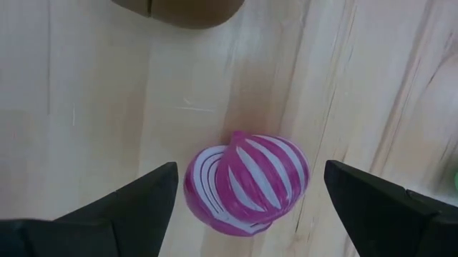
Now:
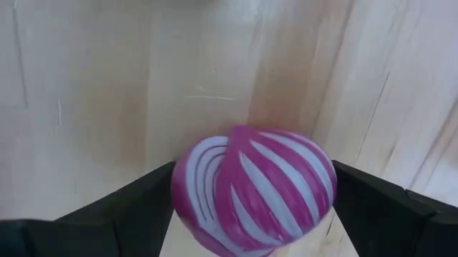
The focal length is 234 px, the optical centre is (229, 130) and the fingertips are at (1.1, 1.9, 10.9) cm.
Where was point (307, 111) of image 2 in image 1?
[272, 119]
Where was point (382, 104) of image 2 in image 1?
[332, 113]
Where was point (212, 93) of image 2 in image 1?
[196, 105]
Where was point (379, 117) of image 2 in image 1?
[330, 125]
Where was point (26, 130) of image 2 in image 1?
[46, 132]
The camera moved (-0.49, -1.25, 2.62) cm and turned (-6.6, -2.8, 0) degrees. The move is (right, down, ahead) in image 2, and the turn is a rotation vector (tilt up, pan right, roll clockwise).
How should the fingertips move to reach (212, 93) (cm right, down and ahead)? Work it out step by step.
Same point in image 1: (196, 105)
Lens distortion: small
Corrected for the turn = (196, 105) rotated by (6.6, 2.8, 0) degrees = (207, 77)
Parallax in y = 77 - 93 = -16 px
Pixels from centre = 77 - 130 = -53 px
Depth = (focal length * move down - pixels from centre * move ahead) / parallax = (234 * (-1.25) - (-53) * 2.62) / (-16) = (-292.5 - (-138.86)) / (-16) = -153.64 / (-16) = 9.6 cm
Right of the camera = (x - centre x) * depth / focal length = (212 - 229) * 9.6 / 234 = -0.7 cm
Down from the camera = (y - centre y) * depth / focal length = (93 - 130) * 9.6 / 234 = -1.5 cm
Offset = (right, down, depth) - fingertips = (-0.7, -1.5, 9.6) - (1.1, 1.9, 10.9) = (-1.8, -3.4, -1.3) cm
Between the fingers? no
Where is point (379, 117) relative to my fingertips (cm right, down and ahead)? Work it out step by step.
Same point in image 1: (330, 125)
Lens distortion: small
Corrected for the turn = (330, 125) rotated by (6.6, 2.8, 0) degrees = (345, 97)
Parallax in x = 345 - 379 = -34 px
Pixels from centre = 345 - 229 = 116 px
Depth = (focal length * move right - pixels from centre * move ahead) / parallax = (234 * (-0.49) - 116 * 2.62) / (-34) = (-114.66 - 303.92) / (-34) = -418.58 / (-34) = 12.3 cm
Right of the camera = (x - centre x) * depth / focal length = (379 - 229) * 12.3 / 234 = 7.9 cm
Down from the camera = (y - centre y) * depth / focal length = (117 - 130) * 12.3 / 234 = -0.7 cm
Offset = (right, down, depth) - fingertips = (7.9, -0.7, 12.3) - (1.1, 1.9, 10.9) = (6.8, -2.6, 1.4) cm
Between the fingers? no
